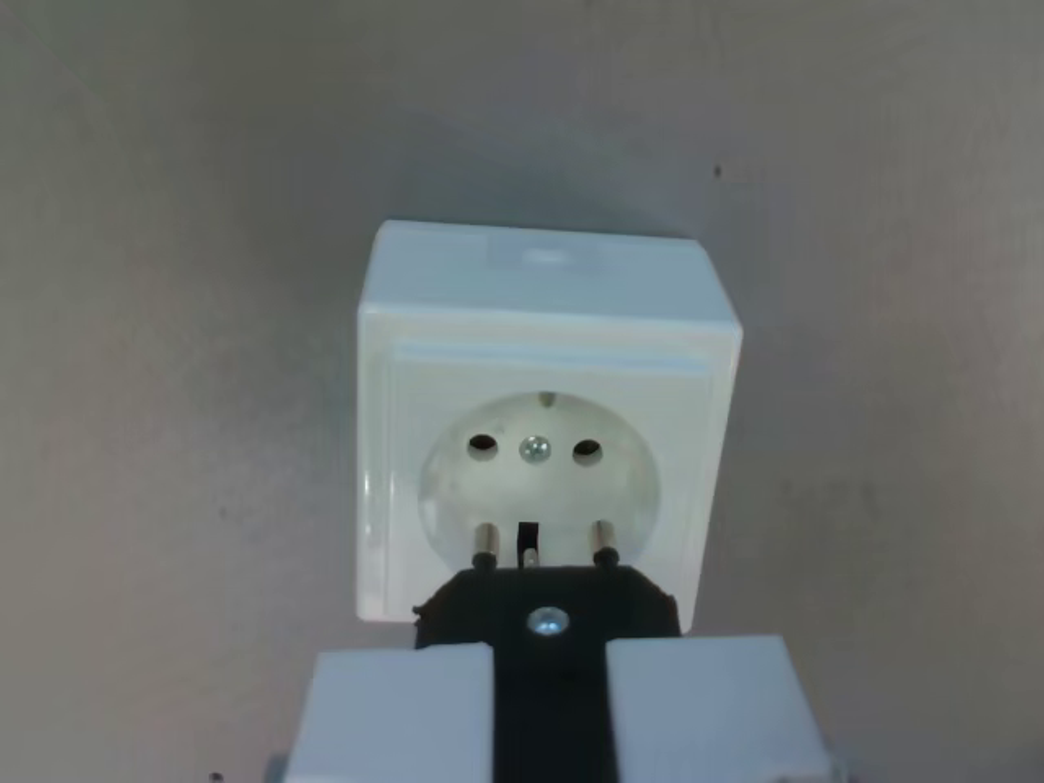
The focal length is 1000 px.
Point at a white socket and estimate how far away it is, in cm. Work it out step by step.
Pixel: (509, 335)
Opposite edges: (358, 420), (724, 428)
Size in the image = √((724 - 358)² + (428 - 420)²) = 366 px
Physical size ≈ 5.9 cm
Distance from the camera = focal length × physical size / size in the image = 1000 × 5.9 / 366 = 16.1 cm
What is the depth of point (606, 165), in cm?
19.2
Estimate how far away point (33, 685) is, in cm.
24.4
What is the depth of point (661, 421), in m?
0.16
